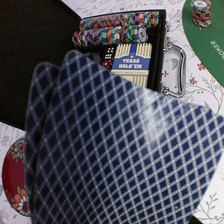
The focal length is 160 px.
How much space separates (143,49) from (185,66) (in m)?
0.078

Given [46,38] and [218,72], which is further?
[46,38]

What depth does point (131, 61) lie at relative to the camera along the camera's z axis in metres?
0.255

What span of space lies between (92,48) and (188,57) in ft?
0.627

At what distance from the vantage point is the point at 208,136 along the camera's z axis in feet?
0.149

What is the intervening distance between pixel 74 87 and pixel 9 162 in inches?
14.03

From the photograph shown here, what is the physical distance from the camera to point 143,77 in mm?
240

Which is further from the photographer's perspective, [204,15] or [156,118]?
[204,15]

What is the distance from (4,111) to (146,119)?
0.270 m

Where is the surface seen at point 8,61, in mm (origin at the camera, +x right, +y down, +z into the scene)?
(-187, -88, 236)

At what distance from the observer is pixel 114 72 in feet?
0.855

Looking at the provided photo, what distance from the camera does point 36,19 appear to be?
26.9cm

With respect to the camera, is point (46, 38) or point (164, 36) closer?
point (164, 36)

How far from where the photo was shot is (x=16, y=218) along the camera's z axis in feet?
0.859

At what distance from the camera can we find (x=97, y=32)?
0.288m

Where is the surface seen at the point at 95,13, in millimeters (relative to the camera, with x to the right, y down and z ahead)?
(-50, -277, 391)

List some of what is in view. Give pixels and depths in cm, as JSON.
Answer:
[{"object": "case handle", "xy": [182, 70], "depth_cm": 24.3}, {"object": "round dark-red dish", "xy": [13, 179], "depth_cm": 28.5}]

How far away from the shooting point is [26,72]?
0.265 m
